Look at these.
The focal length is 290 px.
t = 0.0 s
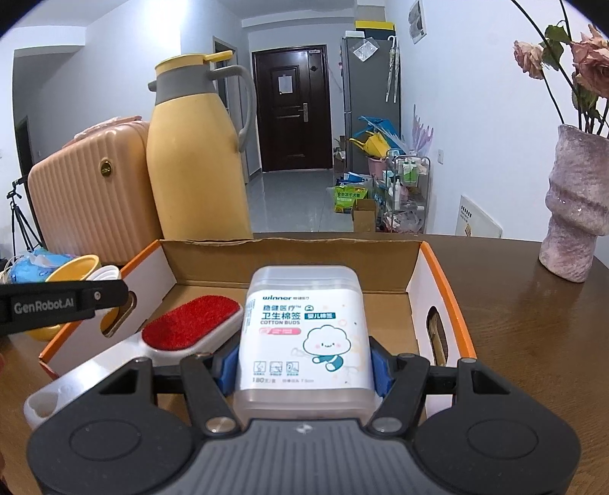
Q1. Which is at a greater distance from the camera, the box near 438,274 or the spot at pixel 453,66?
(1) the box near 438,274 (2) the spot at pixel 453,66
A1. 2

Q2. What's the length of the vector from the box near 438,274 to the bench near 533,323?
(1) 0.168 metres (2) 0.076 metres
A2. 1

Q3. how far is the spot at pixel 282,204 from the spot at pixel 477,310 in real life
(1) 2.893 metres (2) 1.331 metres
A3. 1

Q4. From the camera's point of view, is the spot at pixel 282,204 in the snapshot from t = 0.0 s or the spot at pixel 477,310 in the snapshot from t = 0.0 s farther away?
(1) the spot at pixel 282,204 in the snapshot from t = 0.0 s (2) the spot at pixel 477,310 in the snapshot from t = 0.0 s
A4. 1

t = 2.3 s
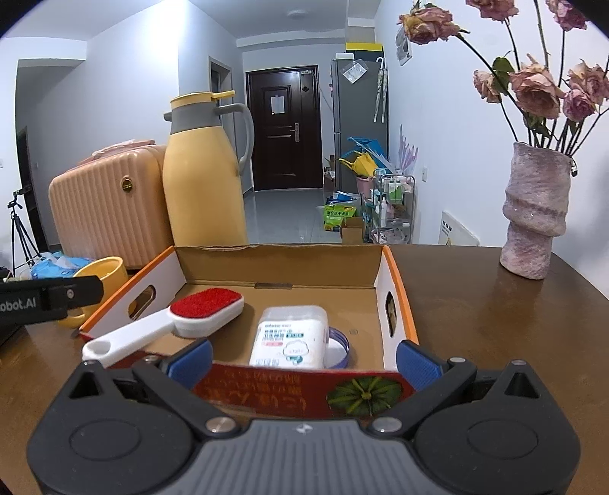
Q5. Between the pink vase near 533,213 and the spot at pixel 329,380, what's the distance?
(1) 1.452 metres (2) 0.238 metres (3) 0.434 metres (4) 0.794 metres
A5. 3

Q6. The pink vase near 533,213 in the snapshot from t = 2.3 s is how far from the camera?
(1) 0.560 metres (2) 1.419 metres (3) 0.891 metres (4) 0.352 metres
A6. 4

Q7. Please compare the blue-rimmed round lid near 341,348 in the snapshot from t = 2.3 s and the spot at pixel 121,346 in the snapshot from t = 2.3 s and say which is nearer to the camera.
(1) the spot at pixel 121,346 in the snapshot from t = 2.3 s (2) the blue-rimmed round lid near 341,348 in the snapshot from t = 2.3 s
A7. 1

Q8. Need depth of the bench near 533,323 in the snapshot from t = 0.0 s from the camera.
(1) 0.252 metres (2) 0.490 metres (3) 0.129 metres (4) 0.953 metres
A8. 1

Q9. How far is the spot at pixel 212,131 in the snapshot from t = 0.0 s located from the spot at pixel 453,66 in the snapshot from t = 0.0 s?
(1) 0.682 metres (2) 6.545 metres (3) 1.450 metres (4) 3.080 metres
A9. 3

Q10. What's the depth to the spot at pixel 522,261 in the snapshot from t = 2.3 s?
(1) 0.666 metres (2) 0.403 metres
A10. 2

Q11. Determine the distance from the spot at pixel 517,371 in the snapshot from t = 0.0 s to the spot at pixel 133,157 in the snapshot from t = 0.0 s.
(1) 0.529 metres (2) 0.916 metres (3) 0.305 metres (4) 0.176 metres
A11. 1

